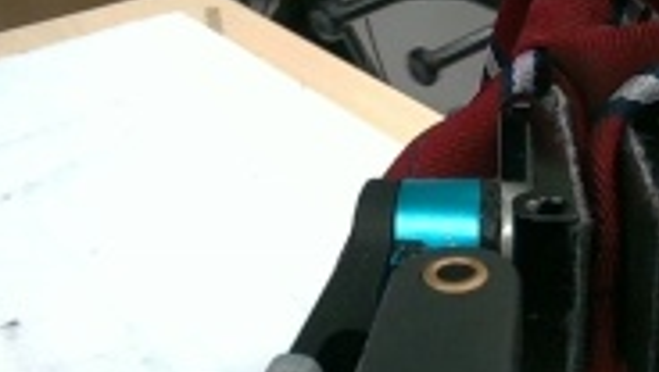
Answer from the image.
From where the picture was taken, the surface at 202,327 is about 414 mm away.
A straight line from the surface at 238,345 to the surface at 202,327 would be 24 mm long.
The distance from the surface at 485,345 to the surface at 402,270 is 13 mm.
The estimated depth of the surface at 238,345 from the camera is 401 mm.
